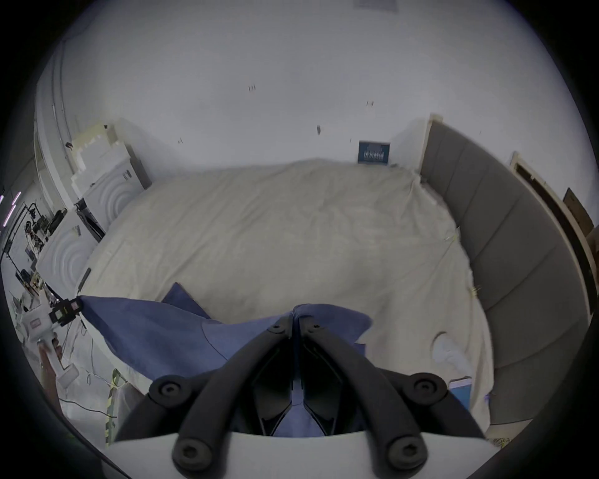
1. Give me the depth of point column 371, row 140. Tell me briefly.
Maybe 32.3 inches.
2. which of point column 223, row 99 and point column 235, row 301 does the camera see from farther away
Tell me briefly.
Point column 223, row 99 is deeper.
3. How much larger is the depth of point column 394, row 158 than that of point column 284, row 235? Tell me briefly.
Depth difference is 12.1 inches.
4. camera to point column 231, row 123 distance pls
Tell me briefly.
Approximately 34.0 inches.
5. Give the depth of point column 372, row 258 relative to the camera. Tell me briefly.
Estimated at 17.9 inches.
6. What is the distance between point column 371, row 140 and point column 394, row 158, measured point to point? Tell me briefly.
6.9 inches or so.
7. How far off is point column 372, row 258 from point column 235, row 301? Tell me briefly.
About 15.1 inches.
